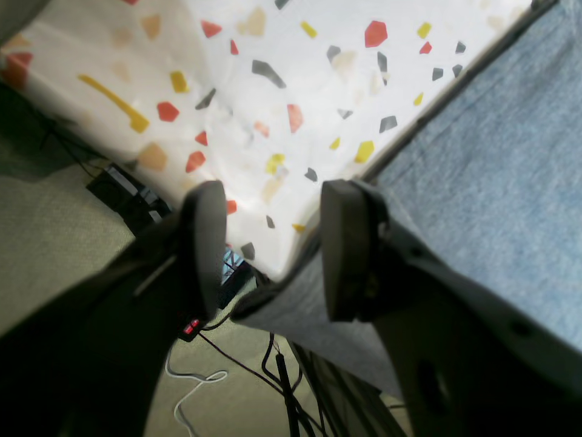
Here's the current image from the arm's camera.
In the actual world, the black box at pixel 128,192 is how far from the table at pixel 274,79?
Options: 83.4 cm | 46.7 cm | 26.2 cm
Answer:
83.4 cm
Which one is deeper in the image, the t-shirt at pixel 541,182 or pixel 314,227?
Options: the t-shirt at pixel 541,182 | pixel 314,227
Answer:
the t-shirt at pixel 541,182
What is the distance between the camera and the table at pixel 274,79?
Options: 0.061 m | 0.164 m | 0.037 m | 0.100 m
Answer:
0.164 m
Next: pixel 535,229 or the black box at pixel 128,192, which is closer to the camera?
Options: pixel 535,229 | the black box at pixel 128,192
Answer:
pixel 535,229
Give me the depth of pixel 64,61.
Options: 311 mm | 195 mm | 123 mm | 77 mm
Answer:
123 mm
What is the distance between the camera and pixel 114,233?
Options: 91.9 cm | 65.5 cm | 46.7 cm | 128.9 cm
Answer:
91.9 cm
